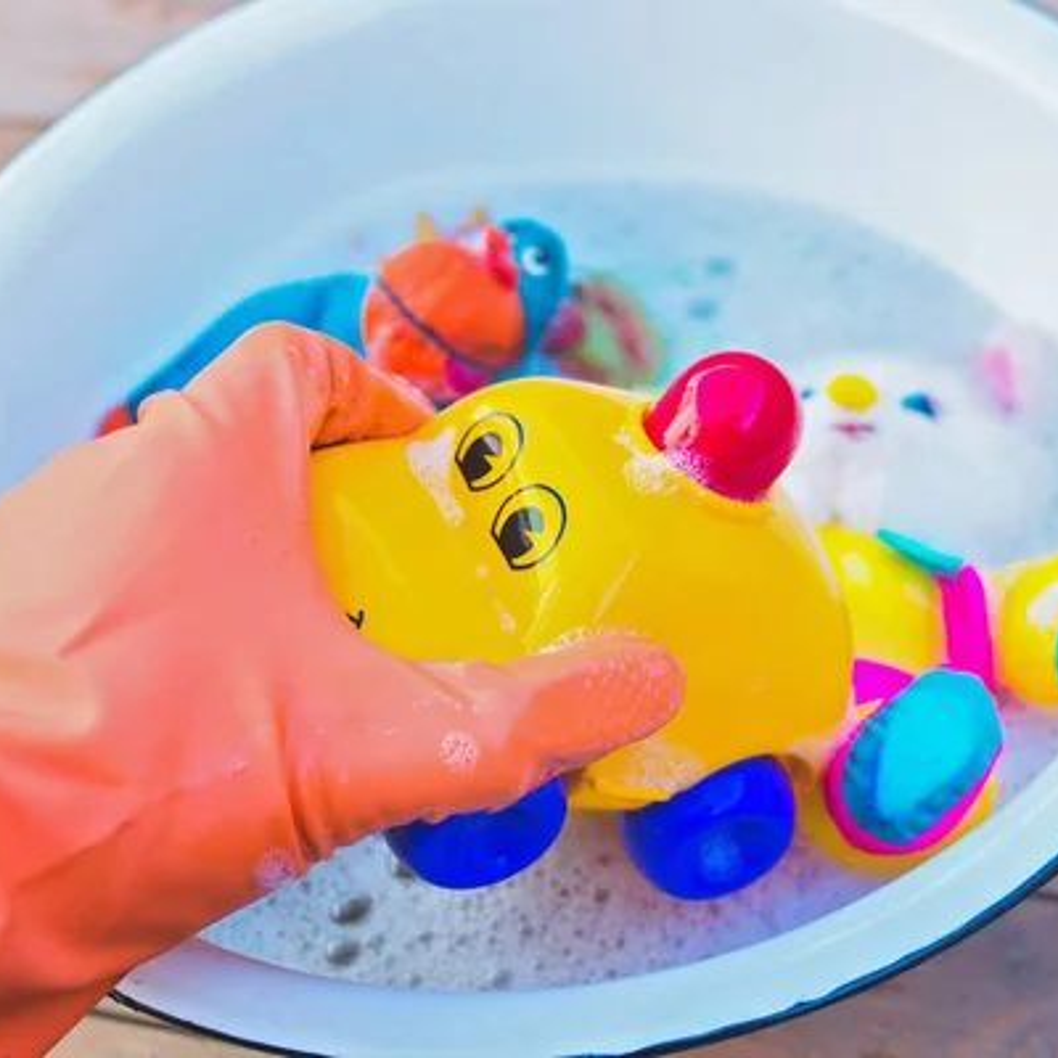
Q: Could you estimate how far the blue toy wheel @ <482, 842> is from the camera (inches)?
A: Roughly 25.9 inches.
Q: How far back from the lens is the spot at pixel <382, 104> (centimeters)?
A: 90.7 centimeters, roughly.
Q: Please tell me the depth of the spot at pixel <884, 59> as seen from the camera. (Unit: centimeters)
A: About 86.4 centimeters.
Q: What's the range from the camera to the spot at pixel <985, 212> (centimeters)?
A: Depth: 88.5 centimeters.
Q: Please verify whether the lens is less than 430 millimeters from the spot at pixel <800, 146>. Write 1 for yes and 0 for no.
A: 0
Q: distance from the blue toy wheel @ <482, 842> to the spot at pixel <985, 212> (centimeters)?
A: It comes to 35.5 centimeters.
